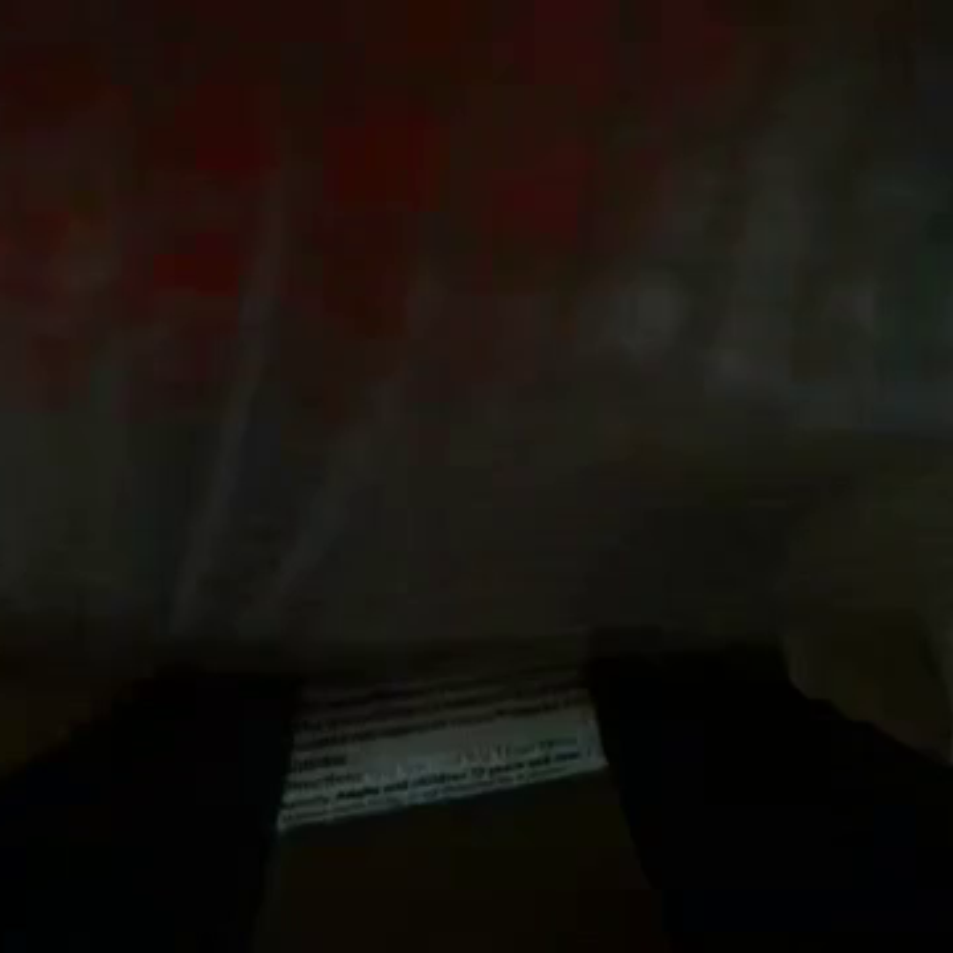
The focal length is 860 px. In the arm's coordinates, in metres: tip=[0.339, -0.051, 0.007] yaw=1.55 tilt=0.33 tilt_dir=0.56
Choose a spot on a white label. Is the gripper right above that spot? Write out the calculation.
White label: at (430, 747)
Spot straight below the gripper: (450, 633)
Gap right in the picture ≈ -0.006 m
Gap up in the picture ≈ -0.006 m
Picture right, in the arm's axes = (cos(yaw), sin(yaw)) = (cos(1.55), sin(1.55)) = (0.021, 1.000)
Picture up, in the arm's axes = (-sin(yaw), cos(yaw)) = (-1.000, 0.021)
Move = gap right × picture right + gap up × picture up = -0.006 × (0.021, 1.000) + (-0.006) × (-1.000, 0.021) = (0.006, -0.006) m
Goal = tip + move = (0.339, -0.051) + (0.006, -0.006) = (0.345, -0.057) m
Distance to move = √(0.006² + (-0.006)²) = 0.008 m
Lined up (within 0.02 m)? 0.008 < 0.02, so yes
